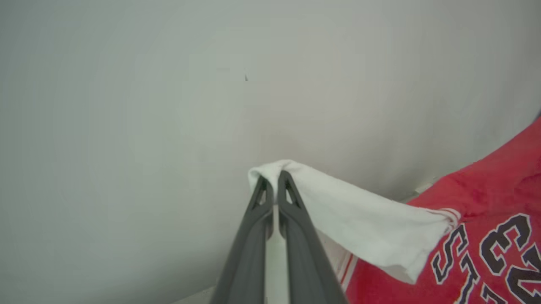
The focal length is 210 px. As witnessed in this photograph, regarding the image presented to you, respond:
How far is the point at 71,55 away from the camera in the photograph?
0.670ft

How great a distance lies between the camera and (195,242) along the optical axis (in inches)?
14.51

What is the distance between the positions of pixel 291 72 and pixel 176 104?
0.15 m

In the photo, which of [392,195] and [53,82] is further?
[392,195]

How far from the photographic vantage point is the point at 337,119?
0.34 metres

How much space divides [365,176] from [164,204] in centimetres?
37.0

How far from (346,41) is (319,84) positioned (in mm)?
66

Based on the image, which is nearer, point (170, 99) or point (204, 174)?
point (170, 99)

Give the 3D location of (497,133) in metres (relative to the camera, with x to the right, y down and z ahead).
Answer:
(0.562, -0.030, 0.493)

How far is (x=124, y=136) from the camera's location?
256 millimetres

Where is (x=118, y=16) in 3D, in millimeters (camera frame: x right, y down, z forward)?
(-152, -130, 201)

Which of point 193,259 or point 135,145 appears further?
point 193,259

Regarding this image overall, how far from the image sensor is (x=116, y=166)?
271 millimetres

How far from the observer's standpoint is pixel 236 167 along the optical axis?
1.062 feet

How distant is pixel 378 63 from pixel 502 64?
311 mm

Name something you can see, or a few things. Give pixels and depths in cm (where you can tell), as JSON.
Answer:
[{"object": "white sleeve", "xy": [359, 220]}, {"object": "pale wall", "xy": [169, 106], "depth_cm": 25.6}]

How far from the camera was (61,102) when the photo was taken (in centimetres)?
22.1

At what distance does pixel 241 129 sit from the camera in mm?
297
